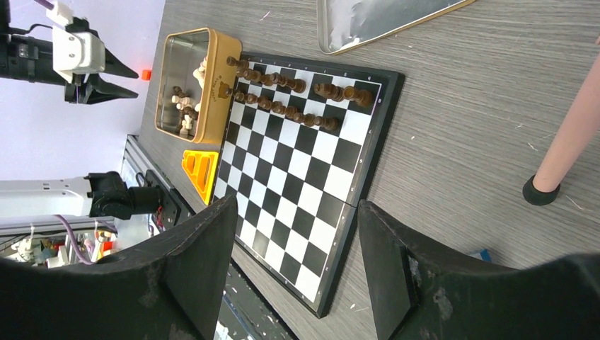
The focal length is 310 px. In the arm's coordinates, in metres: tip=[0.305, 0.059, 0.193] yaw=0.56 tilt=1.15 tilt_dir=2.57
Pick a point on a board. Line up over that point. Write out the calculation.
Board: at (296, 170)
Where the gripper would land: (432, 202)
Offset right in the picture ~ -0.160 m
Offset up in the picture ~ 0.039 m
Picture right, in the arm's axes = (cos(yaw), sin(yaw)) = (cos(0.56), sin(0.56)) = (0.847, 0.531)
Picture up, in the arm's axes = (-sin(yaw), cos(yaw)) = (-0.531, 0.847)
Move = offset right * picture right + offset up * picture up = -0.160 * (0.847, 0.531) + 0.039 * (-0.531, 0.847) = (-0.156, -0.052) m
Goal = tip + move = (0.305, 0.059) + (-0.156, -0.052) = (0.149, 0.007) m
Distance to move = sqrt((-0.156)**2 + (-0.052)**2) = 0.164 m
Lined up already (within 0.02 m)? 0.164 >= 0.02, so no
